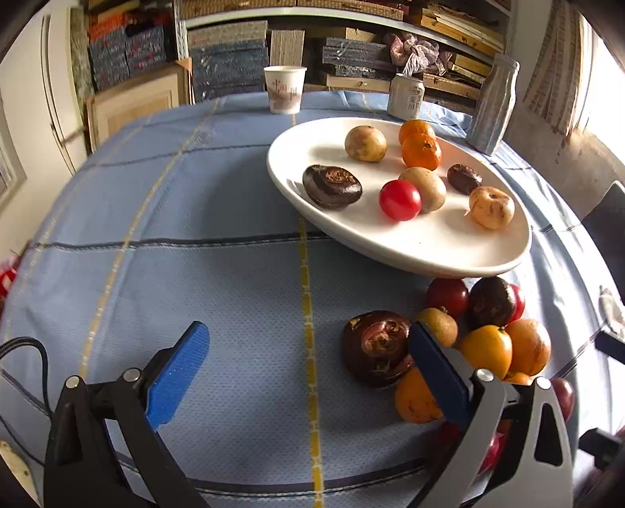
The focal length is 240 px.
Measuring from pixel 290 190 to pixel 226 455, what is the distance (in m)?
0.157

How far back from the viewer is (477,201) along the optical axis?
0.588 ft

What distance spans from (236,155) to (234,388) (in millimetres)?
248

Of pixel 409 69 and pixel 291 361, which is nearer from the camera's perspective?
pixel 291 361

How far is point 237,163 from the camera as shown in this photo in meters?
0.253

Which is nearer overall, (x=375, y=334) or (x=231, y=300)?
(x=375, y=334)

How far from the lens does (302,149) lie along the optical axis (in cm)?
23.7

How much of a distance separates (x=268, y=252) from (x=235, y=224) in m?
0.042

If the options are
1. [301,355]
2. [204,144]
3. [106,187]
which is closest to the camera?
[301,355]

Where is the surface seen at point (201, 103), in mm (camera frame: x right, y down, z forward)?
(-239, -327, 414)

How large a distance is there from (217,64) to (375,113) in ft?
3.273

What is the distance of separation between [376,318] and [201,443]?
11.7cm

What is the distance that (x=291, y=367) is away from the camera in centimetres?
12.3

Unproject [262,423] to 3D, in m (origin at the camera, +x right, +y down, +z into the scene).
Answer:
(-0.025, 0.087, 0.101)

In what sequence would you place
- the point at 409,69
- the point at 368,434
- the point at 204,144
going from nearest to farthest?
the point at 368,434, the point at 204,144, the point at 409,69

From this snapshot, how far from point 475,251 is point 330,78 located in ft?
4.005

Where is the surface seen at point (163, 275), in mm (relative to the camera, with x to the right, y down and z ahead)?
(-108, 16, 154)

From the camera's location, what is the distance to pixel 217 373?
4.58 inches

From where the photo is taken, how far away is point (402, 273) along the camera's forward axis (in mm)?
167

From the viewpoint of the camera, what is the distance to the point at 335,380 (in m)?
0.119

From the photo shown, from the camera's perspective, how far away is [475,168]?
0.787 ft

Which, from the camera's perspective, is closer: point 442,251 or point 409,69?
point 442,251

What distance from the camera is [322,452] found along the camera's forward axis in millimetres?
92
